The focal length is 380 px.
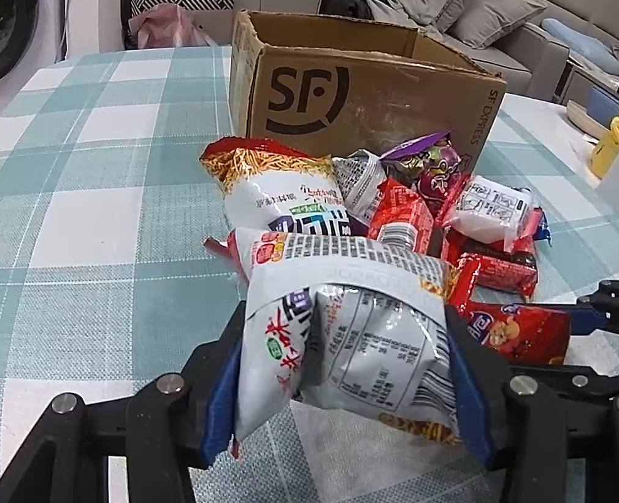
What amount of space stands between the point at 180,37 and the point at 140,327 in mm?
1556

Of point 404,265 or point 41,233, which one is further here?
point 41,233

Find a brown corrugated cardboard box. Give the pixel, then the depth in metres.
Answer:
(357, 99), 0.245 metres

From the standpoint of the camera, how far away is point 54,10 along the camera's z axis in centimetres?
86.2

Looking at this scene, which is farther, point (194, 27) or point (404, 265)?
point (194, 27)

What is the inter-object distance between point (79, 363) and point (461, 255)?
235mm

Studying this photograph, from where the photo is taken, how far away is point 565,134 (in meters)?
0.784

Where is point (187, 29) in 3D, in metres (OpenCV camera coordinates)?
(-0.561, -0.947, 1.382)

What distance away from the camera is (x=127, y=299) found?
0.664 ft

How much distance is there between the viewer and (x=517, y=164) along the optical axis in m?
0.384

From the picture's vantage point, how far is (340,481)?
0.149m

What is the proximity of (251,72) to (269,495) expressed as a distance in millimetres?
242

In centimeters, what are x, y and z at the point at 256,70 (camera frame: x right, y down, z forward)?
(-3.6, -11.3, 21.8)

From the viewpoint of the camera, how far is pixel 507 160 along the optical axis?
388 millimetres

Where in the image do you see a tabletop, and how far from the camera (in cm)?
[50,196], 24.6 cm

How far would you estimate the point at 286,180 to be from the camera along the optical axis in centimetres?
17.5

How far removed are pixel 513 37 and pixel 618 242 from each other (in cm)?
158.3

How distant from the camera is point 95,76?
40.6 cm

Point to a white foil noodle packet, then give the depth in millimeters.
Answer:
[351, 338], 99 millimeters

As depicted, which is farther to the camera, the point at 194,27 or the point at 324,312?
the point at 194,27
